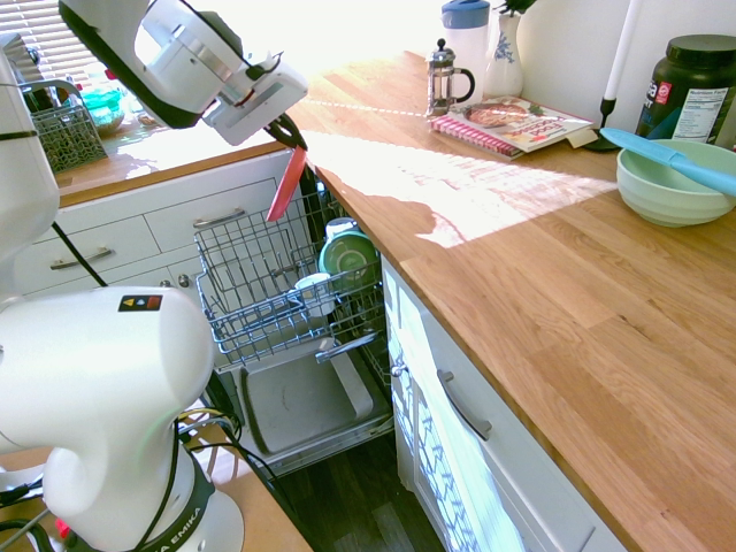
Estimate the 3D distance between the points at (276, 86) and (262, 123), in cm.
8.2
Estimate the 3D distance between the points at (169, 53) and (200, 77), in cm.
5.2
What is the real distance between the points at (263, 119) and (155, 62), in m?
0.23
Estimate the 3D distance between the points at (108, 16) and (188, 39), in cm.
17.7
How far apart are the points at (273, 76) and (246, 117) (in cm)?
10.7
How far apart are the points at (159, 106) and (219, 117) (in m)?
0.21
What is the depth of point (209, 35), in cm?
64.1
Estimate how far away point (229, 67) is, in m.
0.67
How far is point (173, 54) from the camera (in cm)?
64.4
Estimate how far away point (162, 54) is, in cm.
65.3
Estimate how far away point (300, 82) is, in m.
0.80
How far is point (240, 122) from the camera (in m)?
0.85
